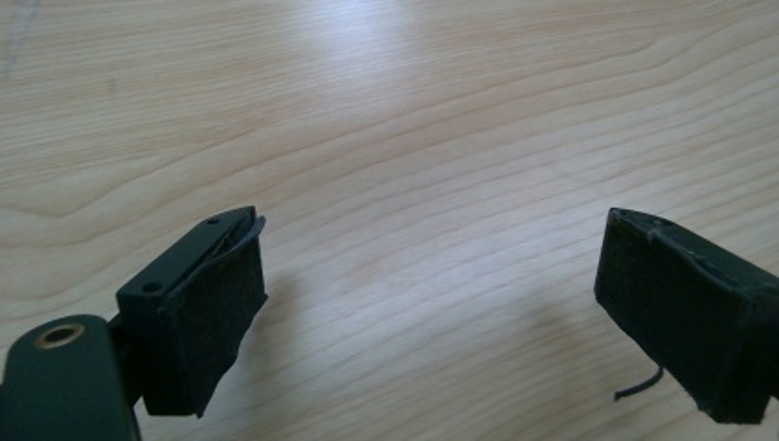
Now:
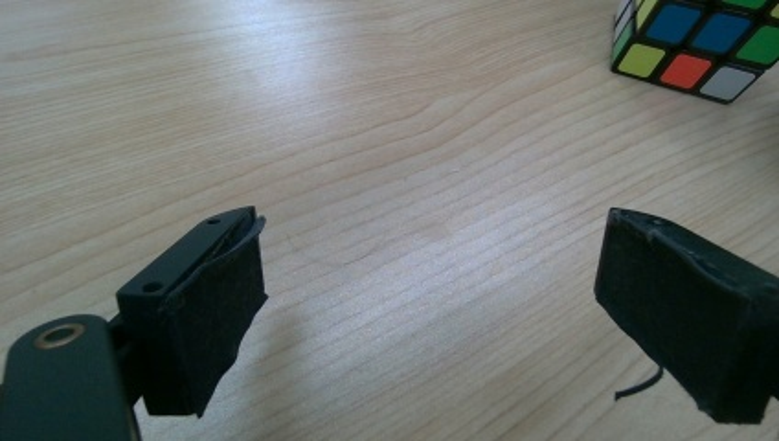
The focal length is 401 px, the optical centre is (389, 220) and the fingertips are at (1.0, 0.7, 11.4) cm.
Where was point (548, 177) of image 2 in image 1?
out of view
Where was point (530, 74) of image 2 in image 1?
[760, 18]
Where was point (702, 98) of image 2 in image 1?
out of view
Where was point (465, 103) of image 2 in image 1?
[694, 43]
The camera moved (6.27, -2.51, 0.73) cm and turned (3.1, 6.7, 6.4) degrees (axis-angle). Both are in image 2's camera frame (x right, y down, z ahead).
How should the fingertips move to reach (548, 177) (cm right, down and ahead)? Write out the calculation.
Match in image 1: out of view, so can't triangulate
Estimated depth ≈ 15.3 cm
Right of the camera = (x − centre x) × depth / focal length = (548 − 389) × 15.3 / 401 = 6.1 cm
Down from the camera = (y − centre y) × depth / focal length = (177 − 220) × 15.3 / 401 = -1.6 cm
From the fingertips = (right, down, depth) − fingertips = (6.1, -1.6, 15.3) − (1.0, 0.7, 11.4) = (5.1, -2.3, 3.9) cm
Between the fingers? no
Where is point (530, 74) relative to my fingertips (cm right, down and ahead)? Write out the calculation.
Match in image 1: (760, 18)
Lens distortion: small
Corrected for the turn = (760, 18) rotated by (-3.1, -6.7, -6.4) degrees = (653, 28)
Shift in x = 653 − 530 = 123 px
Pixels from centre = 653 − 389 = 264 px
Depth = (focal length × move right − pixels from centre × move ahead) / shift = (401 × 6.27 − 264 × 0.73) / 123 = (2514.27 − 192.72) / 123 = 2321.55 / 123 = 18.9 cm
Right of the camera = (x − centre x) × depth / focal length = (530 − 389) × 18.9 / 401 = 6.6 cm
Down from the camera = (y − centre y) × depth / focal length = (74 − 220) × 18.9 / 401 = -6.9 cm
From the fingertips = (right, down, depth) − fingertips = (6.6, -6.9, 18.9) − (1.0, 0.7, 11.4) = (5.6, -7.6, 7.5) cm
Between the fingers? no
